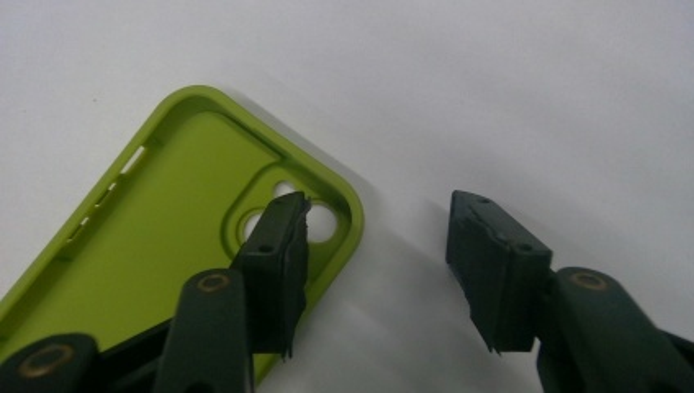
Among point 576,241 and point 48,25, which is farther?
point 48,25

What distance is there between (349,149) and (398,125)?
1.9 cm

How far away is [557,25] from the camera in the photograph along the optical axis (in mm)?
121

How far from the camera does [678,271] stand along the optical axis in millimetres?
105

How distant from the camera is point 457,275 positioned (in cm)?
10.1

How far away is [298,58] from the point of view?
127 millimetres

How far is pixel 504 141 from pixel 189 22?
12.3 centimetres

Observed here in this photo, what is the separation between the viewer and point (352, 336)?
11.1cm

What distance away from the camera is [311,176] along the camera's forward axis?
4.66 inches

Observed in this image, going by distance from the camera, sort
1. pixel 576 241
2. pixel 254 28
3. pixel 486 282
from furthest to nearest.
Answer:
pixel 254 28, pixel 576 241, pixel 486 282

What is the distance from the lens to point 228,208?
12.0cm

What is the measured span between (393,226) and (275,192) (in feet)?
0.134

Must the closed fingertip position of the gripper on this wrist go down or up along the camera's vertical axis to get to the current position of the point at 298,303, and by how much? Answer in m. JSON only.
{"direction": "down", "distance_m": 0.018}

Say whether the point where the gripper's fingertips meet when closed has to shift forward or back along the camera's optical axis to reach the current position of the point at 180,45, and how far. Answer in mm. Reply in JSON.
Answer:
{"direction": "forward", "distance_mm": 20}

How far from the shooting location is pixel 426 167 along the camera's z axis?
0.117 meters

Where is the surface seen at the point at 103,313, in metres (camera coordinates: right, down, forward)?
(-0.081, 0.039, 0.118)

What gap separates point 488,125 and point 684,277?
7.3 centimetres

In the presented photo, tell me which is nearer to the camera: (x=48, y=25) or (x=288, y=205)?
(x=288, y=205)

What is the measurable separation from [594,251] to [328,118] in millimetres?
94

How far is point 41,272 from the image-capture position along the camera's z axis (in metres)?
0.119

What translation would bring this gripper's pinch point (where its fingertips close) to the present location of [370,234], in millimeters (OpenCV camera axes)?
(-1, 6, 3)

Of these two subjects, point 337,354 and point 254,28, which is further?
point 254,28

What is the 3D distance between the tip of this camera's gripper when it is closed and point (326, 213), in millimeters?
16

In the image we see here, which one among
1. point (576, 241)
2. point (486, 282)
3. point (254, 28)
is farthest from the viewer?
point (254, 28)

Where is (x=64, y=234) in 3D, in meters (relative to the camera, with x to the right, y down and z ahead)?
(-0.097, 0.013, 0.121)

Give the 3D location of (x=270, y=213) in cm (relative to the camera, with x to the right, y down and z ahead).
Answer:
(-1.8, 0.4, 8.4)
